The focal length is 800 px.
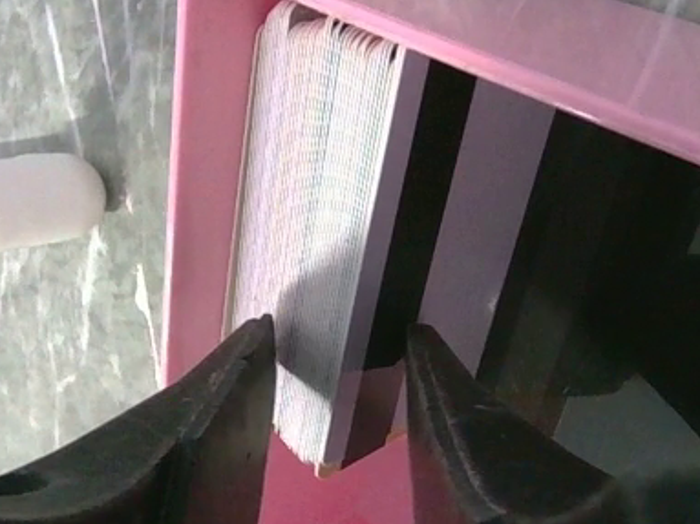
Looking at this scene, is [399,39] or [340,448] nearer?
[399,39]

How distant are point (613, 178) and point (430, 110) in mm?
44

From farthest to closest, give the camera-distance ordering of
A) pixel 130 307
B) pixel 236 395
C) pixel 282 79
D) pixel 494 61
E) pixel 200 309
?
pixel 130 307
pixel 200 309
pixel 282 79
pixel 236 395
pixel 494 61

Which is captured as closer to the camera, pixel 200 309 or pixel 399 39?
pixel 399 39

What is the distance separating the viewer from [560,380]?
16.3cm

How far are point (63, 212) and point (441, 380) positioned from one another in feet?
0.747

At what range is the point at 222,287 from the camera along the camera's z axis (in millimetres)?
153

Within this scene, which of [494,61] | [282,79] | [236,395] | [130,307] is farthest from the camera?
[130,307]

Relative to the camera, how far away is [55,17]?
314 mm

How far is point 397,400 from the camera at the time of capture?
0.496 ft

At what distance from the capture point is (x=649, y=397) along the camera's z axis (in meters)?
0.152

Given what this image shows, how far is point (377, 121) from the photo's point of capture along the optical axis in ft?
0.381

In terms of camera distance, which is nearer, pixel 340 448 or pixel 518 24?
pixel 518 24

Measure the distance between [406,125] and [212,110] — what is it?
0.036 meters

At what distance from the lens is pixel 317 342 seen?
0.460 ft

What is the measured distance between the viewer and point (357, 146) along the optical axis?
0.121 meters

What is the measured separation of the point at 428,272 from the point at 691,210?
4.8 cm

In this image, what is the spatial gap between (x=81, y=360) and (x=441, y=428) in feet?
1.034

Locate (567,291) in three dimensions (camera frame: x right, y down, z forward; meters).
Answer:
(0.043, 0.006, 0.156)

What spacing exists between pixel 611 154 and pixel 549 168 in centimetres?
1.1

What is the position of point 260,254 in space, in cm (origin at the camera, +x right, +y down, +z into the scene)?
(-1.6, -0.1, 14.6)

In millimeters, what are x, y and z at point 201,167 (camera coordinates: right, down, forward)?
(-26, -17, 138)

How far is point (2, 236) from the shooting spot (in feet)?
0.930
